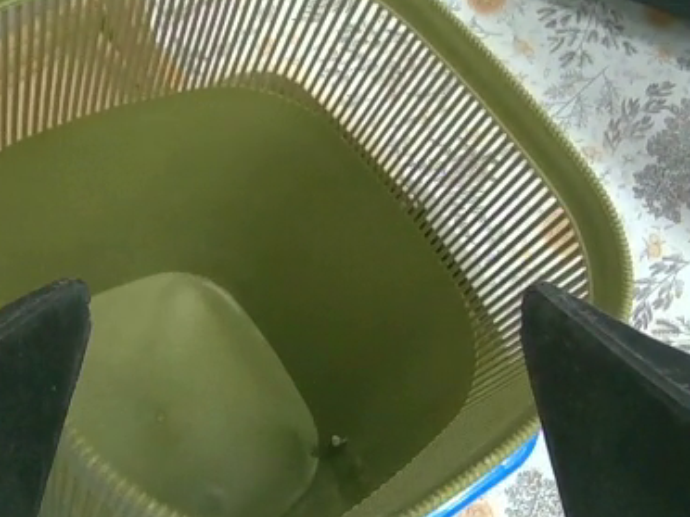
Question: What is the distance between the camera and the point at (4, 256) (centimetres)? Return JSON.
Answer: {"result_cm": 39.2}

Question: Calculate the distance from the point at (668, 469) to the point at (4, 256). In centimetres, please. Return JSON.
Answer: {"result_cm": 37.8}

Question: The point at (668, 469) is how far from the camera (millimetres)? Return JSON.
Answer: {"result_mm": 92}

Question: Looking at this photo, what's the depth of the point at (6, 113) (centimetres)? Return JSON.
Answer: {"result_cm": 31.6}

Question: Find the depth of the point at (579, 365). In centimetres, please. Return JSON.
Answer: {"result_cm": 12.1}

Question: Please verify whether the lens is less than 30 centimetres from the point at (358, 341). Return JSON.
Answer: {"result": false}

